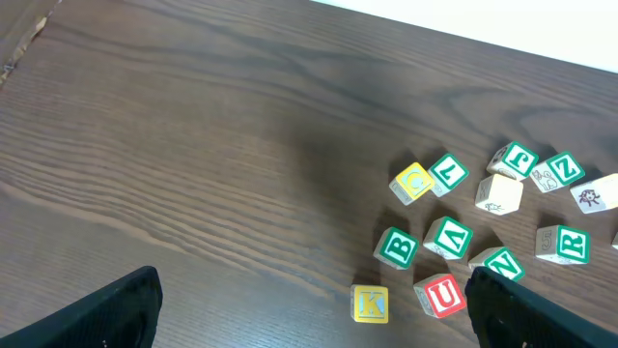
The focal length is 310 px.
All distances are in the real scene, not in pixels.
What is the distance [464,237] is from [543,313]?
9.94 inches

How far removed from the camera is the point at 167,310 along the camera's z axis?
0.998 feet

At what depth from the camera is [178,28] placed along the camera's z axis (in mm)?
406

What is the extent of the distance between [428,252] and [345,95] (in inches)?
7.89

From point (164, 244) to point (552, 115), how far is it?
0.46m

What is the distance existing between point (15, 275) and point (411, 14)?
20.95 inches

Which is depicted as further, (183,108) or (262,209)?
(183,108)

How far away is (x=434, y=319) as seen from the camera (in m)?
0.30

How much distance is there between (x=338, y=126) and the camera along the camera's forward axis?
36.4 centimetres

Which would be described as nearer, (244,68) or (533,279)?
(533,279)

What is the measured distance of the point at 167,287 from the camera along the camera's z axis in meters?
0.31

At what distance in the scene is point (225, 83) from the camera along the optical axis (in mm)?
381

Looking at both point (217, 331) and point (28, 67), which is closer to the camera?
point (217, 331)

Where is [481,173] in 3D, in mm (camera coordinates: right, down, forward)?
(189, -2, 347)

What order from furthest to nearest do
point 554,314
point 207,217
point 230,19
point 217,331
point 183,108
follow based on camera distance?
point 230,19
point 183,108
point 207,217
point 217,331
point 554,314

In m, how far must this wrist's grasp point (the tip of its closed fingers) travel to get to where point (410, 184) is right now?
0.24

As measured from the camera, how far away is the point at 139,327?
3.36 inches

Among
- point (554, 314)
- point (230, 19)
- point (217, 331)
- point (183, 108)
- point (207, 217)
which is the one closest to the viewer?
point (554, 314)

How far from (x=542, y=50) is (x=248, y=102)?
37.2 cm

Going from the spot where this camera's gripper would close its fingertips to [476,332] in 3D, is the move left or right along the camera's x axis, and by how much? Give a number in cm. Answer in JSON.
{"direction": "right", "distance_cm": 4.9}

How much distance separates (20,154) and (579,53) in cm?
67.2

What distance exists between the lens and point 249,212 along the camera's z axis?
33.4cm

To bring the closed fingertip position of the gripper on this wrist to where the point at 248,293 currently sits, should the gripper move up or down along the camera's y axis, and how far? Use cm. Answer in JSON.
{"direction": "down", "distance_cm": 8.3}

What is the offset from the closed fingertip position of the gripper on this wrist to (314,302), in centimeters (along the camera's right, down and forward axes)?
(0.3, 9.1, 21.2)

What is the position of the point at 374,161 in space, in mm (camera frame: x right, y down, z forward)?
(70, -14, 351)

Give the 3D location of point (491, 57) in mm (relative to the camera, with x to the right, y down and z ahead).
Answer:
(227, -148, 393)

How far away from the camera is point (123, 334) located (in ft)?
0.26
